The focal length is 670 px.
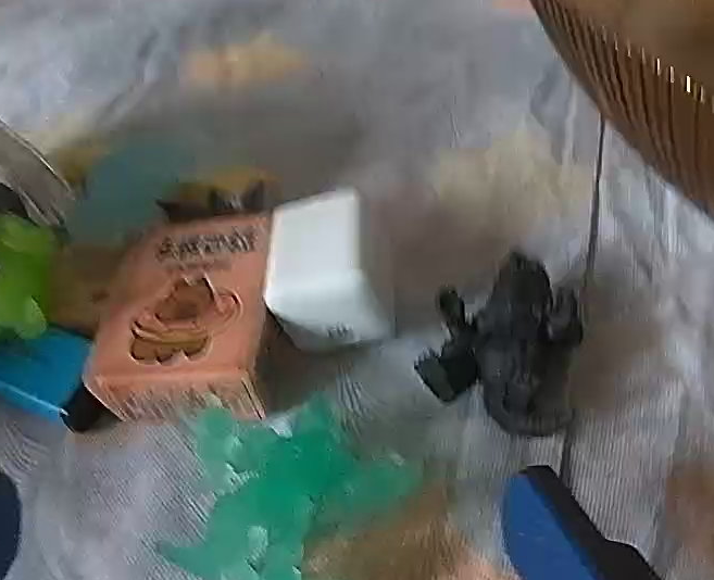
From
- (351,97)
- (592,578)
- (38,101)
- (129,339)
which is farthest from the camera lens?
(38,101)

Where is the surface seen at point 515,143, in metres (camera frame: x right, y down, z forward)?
(0.054, -0.048, 0.217)

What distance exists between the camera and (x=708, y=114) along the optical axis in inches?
4.31

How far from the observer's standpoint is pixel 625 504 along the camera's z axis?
0.133m

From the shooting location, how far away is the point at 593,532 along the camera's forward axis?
90 millimetres

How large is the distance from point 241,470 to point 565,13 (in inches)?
4.87

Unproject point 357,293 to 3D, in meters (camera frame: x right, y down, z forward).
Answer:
(0.000, 0.001, 0.152)

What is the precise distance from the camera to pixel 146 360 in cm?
15.2

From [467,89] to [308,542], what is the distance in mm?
175

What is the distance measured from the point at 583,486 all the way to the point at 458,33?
0.202m

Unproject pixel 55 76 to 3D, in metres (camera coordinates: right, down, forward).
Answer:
(-0.141, -0.103, 0.285)

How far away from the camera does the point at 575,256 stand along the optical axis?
18.1 centimetres

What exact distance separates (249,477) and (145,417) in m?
0.040

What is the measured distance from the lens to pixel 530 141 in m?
0.217

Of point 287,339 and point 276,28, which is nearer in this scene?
point 287,339

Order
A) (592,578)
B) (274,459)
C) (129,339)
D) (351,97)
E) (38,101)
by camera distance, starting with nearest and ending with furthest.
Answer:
(592,578) < (274,459) < (129,339) < (351,97) < (38,101)

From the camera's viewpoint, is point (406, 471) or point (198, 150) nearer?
point (406, 471)

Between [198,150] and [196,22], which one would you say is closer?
[198,150]

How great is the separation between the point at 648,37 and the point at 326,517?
0.232 metres

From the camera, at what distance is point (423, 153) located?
8.63 inches

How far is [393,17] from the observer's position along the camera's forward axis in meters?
0.287

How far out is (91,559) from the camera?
13.7 cm

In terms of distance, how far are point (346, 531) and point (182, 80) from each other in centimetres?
21.5
